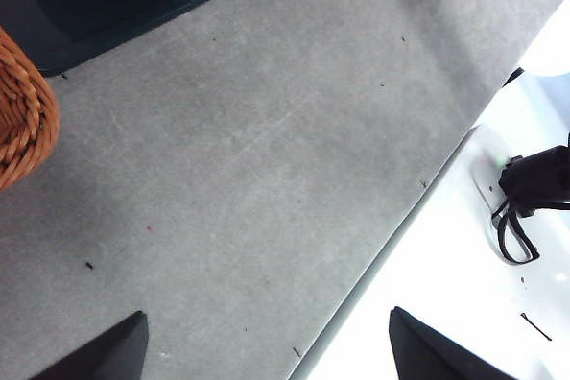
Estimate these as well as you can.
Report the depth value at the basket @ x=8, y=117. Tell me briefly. Roughly 0.217m from the viewpoint.
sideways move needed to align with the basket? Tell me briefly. Around 0.131m left.
